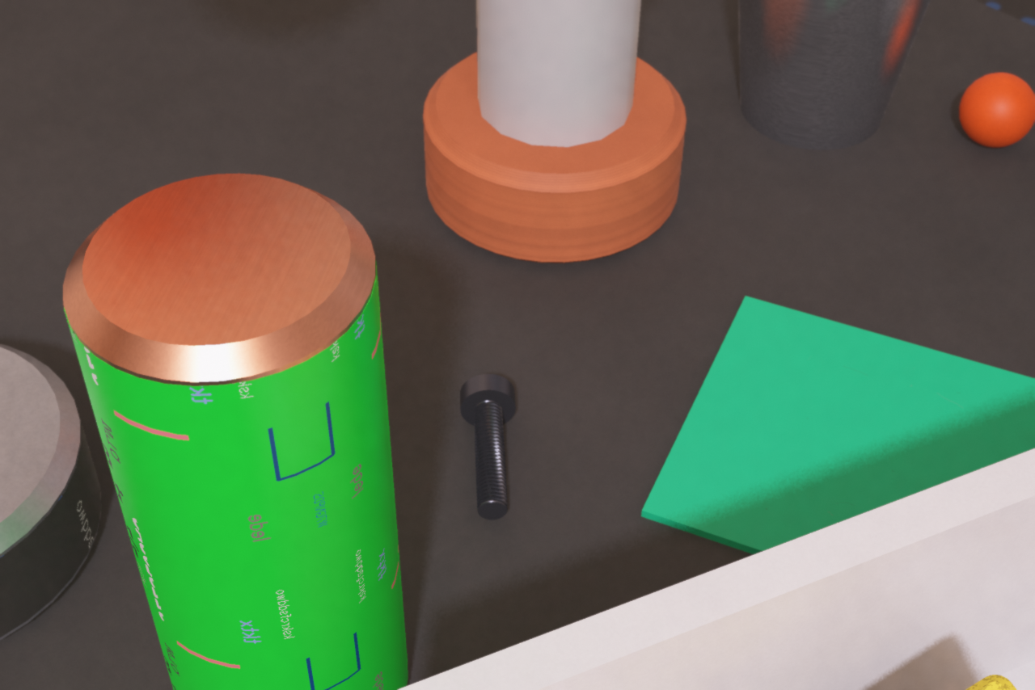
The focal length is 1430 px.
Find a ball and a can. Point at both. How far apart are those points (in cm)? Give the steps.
Ball: pixel (997, 110), depth ≈ 47.5 cm
Can: pixel (247, 431), depth ≈ 23.5 cm
Gap in the image plane ≈ 22.4 cm
Depth gap = 47.5 - 23.5 = 24.0 cm
Distance = √(gap in the image plane² + depth gap²) = √(22.4² + 24.0²) = 32.8 cm
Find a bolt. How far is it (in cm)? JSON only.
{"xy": [488, 419], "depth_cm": 38.2}
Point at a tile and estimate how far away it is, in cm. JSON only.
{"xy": [828, 428], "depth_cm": 39.3}
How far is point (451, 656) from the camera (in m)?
0.342
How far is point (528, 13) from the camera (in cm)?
40.2
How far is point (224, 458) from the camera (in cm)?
23.9
